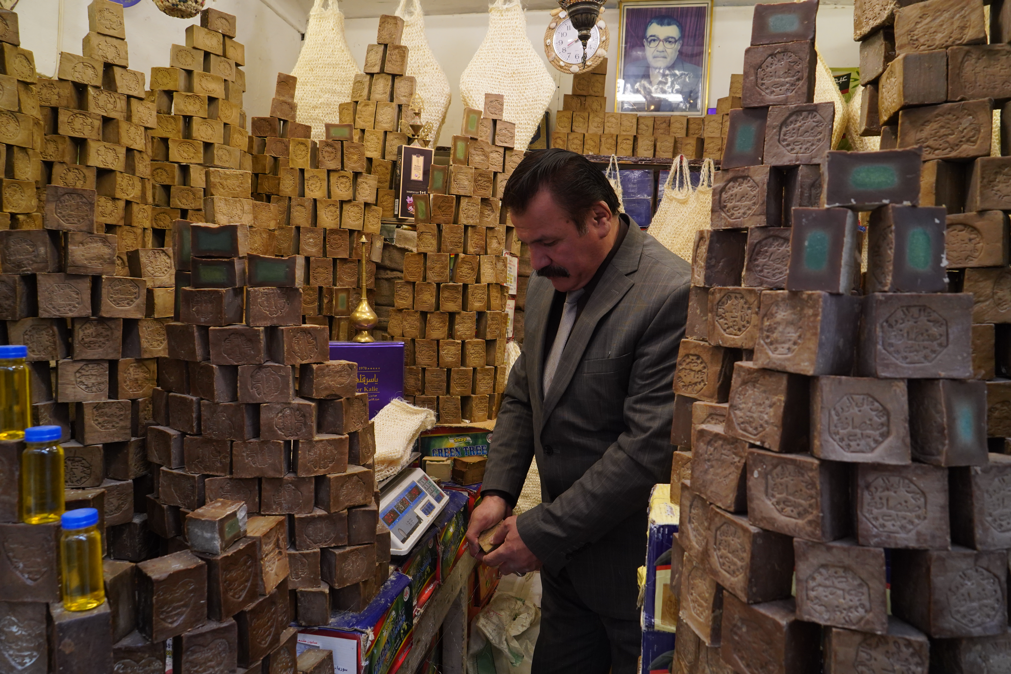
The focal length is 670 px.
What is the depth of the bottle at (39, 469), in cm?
69.6
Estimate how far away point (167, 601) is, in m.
0.815
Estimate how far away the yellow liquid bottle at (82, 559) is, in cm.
68.5
